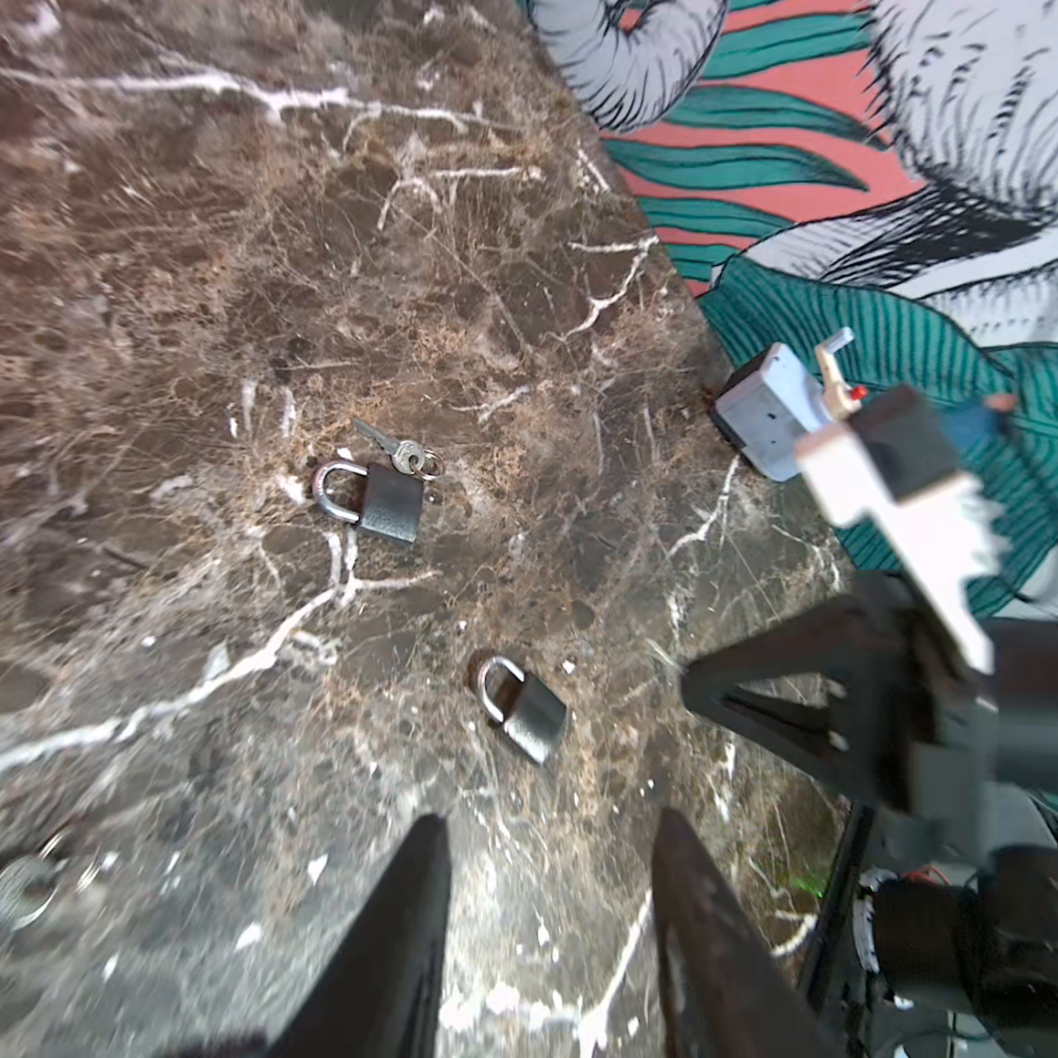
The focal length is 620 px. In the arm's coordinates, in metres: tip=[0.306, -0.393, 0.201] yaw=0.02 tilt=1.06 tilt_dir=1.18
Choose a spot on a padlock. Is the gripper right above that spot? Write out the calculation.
Padlock: at (392, 505)
Spot straight below the gripper: (249, 835)
Offset right in the image: about 0.036 m
Offset up in the image: about 0.128 m
Image right, in the arm's axes = (cos(yaw), sin(yaw)) = (cos(0.02), sin(0.02)) = (1.000, 0.020)
Image up, in the arm's axes = (-sin(yaw), cos(yaw)) = (-0.020, 1.000)
Move = offset right * image right + offset up * image up = 0.036 * (1.000, 0.020) + 0.128 * (-0.020, 1.000) = (0.033, 0.129) m
Target = tip + move = (0.306, -0.393) + (0.033, 0.129) = (0.339, -0.264) m
Distance to move = sqrt(0.033^2 + 0.129^2) = 0.133 m
Lined up (within 0.02 m)? 0.133 >= 0.02, so no
